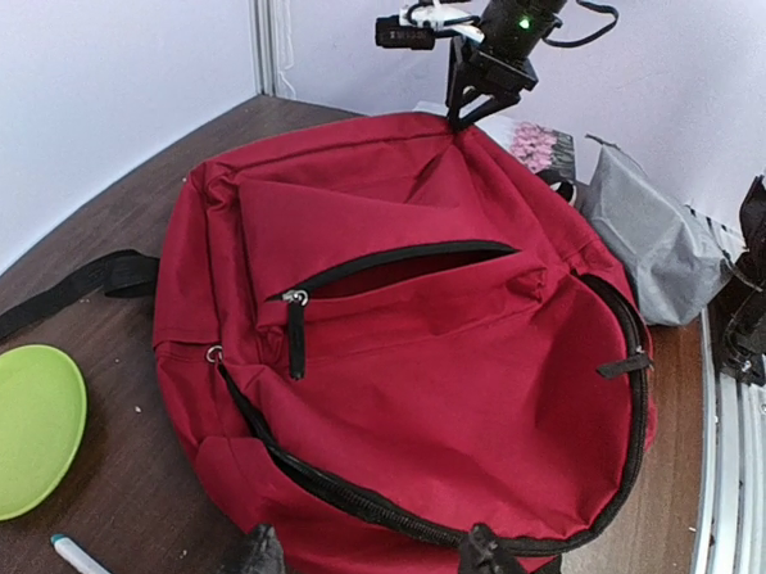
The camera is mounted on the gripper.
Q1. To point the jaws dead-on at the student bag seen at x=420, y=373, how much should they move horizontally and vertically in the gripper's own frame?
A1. 3.4cm right, 6.7cm down

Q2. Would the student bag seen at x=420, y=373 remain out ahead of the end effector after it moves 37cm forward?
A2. nope

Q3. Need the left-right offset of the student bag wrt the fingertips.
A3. 3.4cm right

